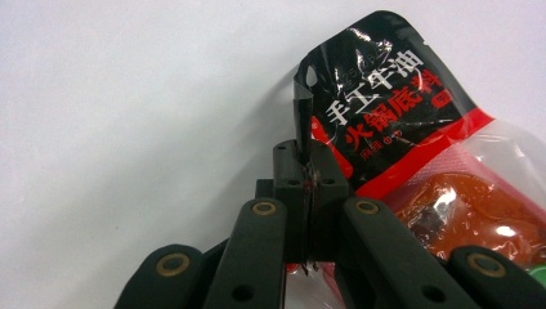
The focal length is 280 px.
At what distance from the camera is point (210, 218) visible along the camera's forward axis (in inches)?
4.34

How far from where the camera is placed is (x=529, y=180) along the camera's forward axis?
0.107 metres

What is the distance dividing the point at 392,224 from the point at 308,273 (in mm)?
42

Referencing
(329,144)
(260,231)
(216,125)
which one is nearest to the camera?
(260,231)

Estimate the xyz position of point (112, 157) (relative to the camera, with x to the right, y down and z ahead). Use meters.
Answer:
(-0.069, 0.001, 0.119)

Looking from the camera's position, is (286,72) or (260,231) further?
(286,72)

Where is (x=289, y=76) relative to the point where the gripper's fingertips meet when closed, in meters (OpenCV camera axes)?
(-0.002, -0.042, 0.011)

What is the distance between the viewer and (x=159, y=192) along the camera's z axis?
4.49 inches

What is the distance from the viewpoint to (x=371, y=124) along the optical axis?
10.0cm

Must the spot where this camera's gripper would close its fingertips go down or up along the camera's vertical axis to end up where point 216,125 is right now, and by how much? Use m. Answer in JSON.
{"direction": "up", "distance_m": 0.020}

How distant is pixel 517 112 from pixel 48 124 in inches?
7.97

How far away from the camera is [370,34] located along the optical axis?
0.311 ft

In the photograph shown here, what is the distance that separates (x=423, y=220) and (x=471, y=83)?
80 millimetres

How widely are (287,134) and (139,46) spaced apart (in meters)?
0.084

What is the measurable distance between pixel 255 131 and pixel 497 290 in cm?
9.1

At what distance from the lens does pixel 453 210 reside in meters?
0.073

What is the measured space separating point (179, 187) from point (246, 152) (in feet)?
0.101

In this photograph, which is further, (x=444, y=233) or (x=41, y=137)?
(x=41, y=137)

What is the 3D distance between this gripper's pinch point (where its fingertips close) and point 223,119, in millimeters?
39

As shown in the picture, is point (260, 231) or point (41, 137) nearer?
point (260, 231)

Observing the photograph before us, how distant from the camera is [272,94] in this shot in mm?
123

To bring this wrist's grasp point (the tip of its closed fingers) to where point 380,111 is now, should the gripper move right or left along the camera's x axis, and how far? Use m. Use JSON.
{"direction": "right", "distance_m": 0.029}

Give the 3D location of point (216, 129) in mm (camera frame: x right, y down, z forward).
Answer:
(-24, -11, 120)

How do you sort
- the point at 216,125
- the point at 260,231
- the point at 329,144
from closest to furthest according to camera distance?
1. the point at 260,231
2. the point at 329,144
3. the point at 216,125

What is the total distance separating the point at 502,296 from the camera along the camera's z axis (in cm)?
4.9

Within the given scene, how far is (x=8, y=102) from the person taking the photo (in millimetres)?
129

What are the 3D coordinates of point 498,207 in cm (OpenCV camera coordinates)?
(5.9, 1.4, 7.3)
